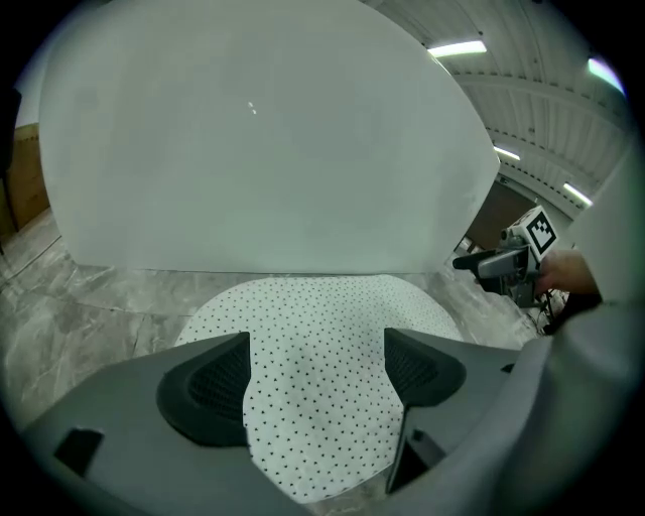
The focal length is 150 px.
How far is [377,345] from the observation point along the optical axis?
27.0cm

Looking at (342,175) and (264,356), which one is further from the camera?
(342,175)

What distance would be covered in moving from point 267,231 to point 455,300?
0.714 metres

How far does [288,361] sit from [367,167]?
0.351 m

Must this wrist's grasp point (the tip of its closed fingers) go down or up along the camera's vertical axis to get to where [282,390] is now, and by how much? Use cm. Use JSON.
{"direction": "down", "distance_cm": 13.2}

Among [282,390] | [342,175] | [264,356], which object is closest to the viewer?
[282,390]

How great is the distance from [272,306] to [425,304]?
0.453m

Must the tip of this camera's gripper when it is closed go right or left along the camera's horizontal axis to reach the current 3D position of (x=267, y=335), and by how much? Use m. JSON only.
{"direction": "left", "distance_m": 0.091}

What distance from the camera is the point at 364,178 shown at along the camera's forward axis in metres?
0.253

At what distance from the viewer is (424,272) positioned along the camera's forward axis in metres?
0.582

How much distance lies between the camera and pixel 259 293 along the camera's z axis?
294 mm

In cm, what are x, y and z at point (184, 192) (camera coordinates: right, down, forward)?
(-20.6, -10.3, 18.2)

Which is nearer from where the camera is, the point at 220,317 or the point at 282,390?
the point at 282,390

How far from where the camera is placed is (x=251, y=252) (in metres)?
0.292

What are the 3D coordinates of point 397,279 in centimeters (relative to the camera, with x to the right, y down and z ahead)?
(27.2, 7.1, 47.8)

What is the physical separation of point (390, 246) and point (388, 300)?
5.90 inches

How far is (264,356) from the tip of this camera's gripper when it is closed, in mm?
161

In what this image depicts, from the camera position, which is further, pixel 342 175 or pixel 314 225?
pixel 314 225

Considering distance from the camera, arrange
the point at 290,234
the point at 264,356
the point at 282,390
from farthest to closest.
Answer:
the point at 290,234 > the point at 264,356 > the point at 282,390

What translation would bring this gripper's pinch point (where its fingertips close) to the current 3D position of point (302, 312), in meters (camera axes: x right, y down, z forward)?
(-0.036, 0.053, 0.176)

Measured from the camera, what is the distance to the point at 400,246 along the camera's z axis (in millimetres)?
412

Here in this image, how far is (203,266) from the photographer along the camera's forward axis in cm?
27.8

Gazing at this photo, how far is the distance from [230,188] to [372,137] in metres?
0.246

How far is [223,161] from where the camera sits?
0.176 m

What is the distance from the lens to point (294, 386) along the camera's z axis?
0.592ft

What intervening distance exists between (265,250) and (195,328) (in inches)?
7.53

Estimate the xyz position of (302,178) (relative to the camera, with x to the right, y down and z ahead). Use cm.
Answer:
(-2.3, -12.9, 22.8)
